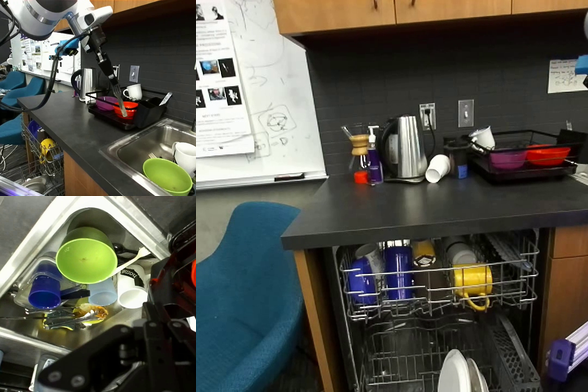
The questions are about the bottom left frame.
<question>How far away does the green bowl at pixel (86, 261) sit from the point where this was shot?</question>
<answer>53 centimeters</answer>
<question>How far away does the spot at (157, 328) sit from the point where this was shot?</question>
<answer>12 centimeters</answer>
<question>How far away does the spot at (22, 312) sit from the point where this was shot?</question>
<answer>64 centimeters</answer>
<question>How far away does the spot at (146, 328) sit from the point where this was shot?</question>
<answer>12 centimeters</answer>
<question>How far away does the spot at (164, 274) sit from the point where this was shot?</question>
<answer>32 centimeters</answer>
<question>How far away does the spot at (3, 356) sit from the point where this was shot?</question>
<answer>73 centimeters</answer>
